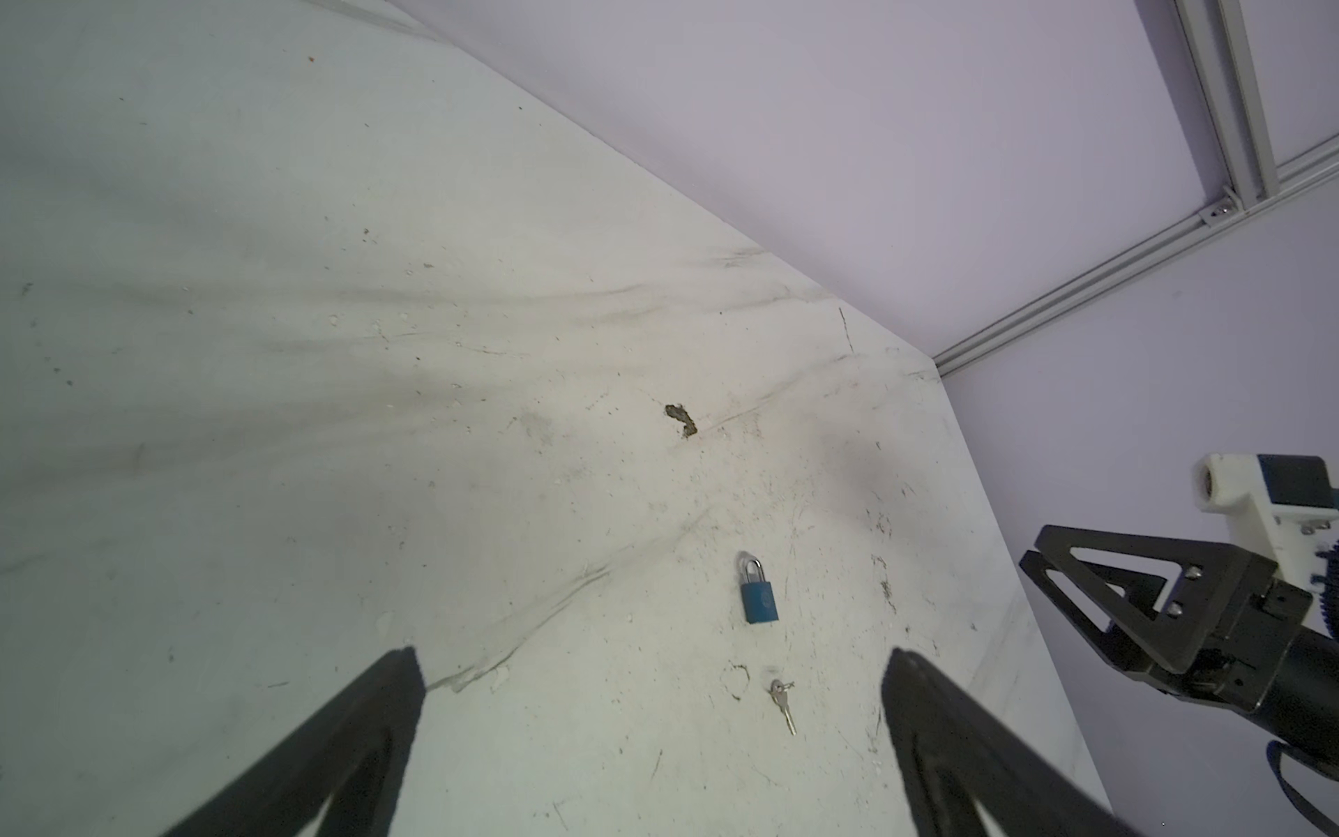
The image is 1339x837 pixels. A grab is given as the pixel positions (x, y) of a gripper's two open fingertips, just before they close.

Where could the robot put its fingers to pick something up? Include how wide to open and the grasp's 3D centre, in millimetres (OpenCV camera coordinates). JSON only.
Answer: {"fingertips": [[738, 564], [772, 640]], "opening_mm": 51, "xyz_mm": [68, 123, 328]}

